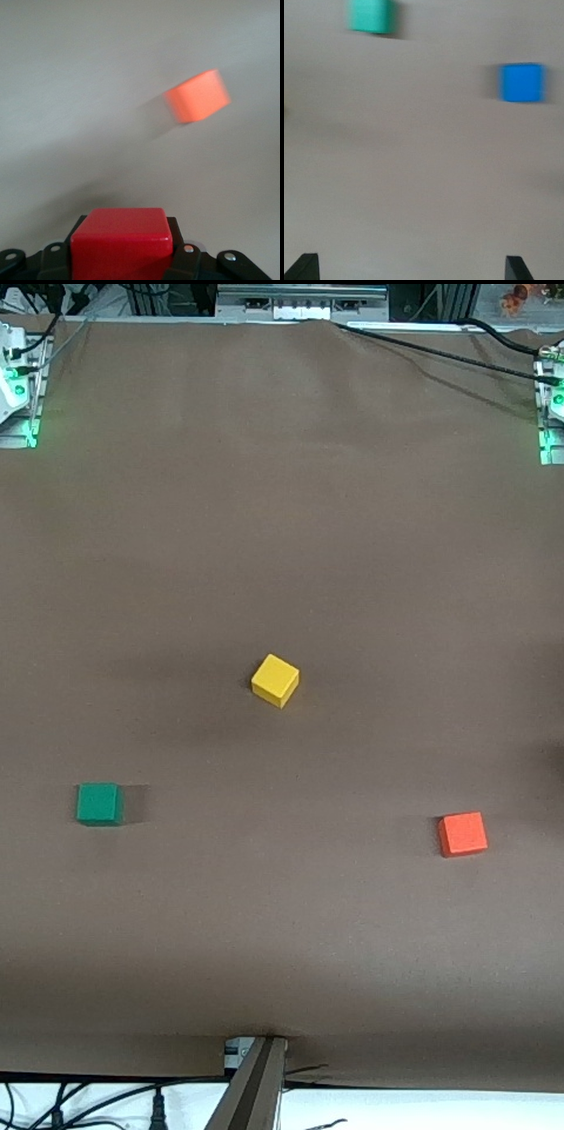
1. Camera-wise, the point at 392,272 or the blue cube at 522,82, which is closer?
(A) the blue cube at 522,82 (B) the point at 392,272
A
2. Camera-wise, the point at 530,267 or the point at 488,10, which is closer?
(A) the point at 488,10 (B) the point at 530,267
A
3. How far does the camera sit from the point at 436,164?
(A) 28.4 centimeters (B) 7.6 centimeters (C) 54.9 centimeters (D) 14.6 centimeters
C
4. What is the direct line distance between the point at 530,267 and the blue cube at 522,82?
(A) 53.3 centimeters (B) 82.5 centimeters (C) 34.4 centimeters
C
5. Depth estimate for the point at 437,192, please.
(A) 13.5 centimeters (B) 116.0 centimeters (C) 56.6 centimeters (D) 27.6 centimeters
C
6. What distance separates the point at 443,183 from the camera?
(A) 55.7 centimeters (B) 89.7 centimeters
A
